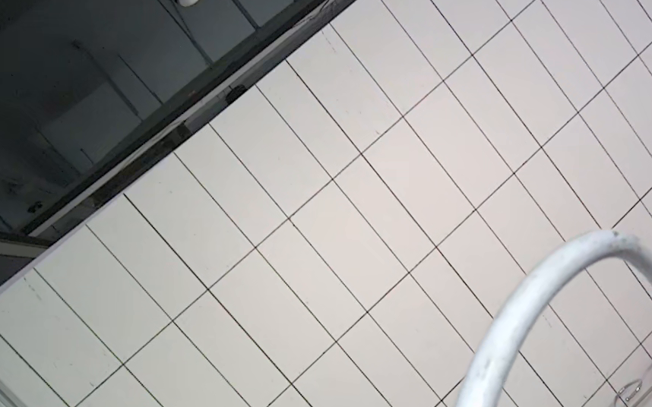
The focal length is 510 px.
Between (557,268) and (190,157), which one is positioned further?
(190,157)

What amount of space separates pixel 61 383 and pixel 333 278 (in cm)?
34.3

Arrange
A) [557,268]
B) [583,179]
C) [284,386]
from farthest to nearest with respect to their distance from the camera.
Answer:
[583,179]
[284,386]
[557,268]

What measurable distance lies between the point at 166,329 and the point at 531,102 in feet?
1.882

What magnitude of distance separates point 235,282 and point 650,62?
67.5 centimetres

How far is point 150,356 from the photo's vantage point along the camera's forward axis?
2.212ft

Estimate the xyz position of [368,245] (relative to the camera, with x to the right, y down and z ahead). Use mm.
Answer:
(62, 56, 696)

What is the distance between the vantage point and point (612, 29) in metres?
0.739

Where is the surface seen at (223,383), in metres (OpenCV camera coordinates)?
(-0.125, 0.219, 0.669)

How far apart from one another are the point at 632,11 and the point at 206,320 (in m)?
0.736

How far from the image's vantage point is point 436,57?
0.735 metres

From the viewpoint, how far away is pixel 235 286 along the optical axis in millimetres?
687

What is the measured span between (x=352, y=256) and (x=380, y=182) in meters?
0.102

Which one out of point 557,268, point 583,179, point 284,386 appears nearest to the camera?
point 557,268

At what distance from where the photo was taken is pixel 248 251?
693 millimetres

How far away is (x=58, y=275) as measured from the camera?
68.9 cm

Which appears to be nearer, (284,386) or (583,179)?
(284,386)

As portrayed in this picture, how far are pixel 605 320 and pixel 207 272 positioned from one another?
56.2cm

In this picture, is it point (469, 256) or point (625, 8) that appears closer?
point (469, 256)

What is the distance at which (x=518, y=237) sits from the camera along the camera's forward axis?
701 mm

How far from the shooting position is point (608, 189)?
711mm

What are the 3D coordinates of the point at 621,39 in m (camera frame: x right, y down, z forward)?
(0.446, -0.232, 0.737)

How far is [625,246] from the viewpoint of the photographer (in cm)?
13.9
